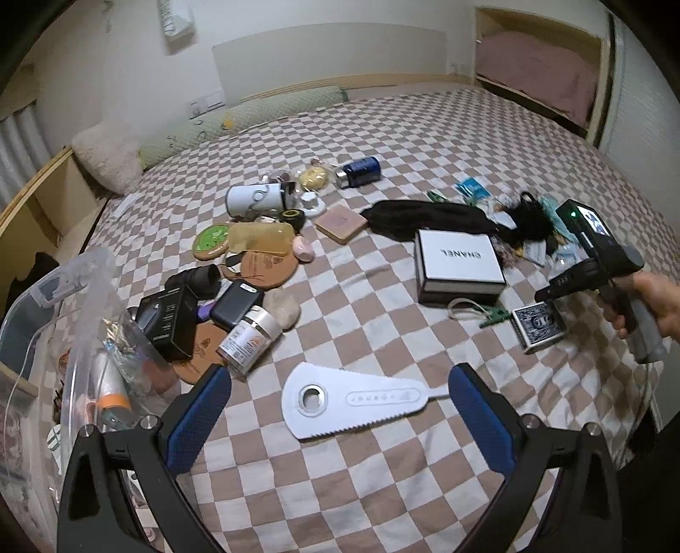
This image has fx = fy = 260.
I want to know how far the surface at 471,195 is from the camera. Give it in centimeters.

Roughly 46.4 centimeters.

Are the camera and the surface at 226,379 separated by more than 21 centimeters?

Nope.

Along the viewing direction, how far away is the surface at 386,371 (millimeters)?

Roughly 286 millimeters.

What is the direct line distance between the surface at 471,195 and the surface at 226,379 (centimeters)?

Roughly 54.1 centimeters.

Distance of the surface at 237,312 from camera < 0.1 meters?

Nope.

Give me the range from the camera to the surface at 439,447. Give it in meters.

Roughly 0.223 meters.

